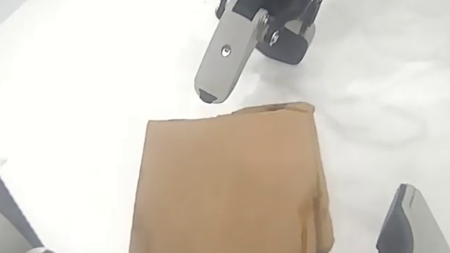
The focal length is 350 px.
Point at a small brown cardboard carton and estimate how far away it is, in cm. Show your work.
Pixel: (232, 229)
Endpoints: (135, 207), (328, 207)
Span in pixels = 328 - 135 = 193 px
Actual span: about 8.2 cm
Distance = focal length * actual span / span in pixels = 350 * 8.2 / 193 = 14.9 cm
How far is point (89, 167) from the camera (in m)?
0.276
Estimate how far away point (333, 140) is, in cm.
24.5
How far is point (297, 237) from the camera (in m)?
0.131
